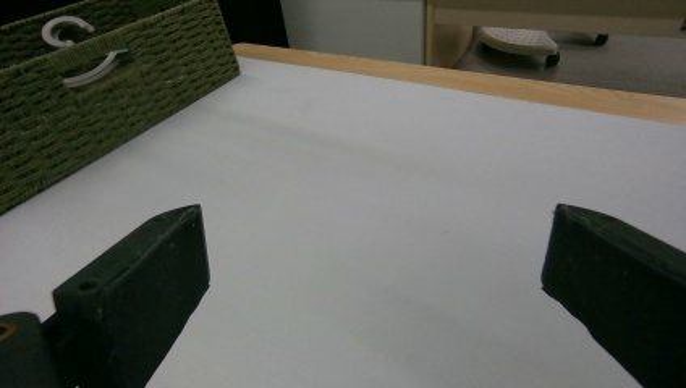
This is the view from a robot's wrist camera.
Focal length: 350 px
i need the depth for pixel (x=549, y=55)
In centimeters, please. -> It's 166.0 centimeters away.
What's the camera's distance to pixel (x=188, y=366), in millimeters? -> The camera is 225 millimeters from pixel (x=188, y=366).
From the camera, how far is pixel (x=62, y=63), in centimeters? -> 37.6 centimeters or so.
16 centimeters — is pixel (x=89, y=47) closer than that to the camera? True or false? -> False.
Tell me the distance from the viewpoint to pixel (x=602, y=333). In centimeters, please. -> That's 7.5 centimeters.
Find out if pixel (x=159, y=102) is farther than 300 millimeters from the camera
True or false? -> True.
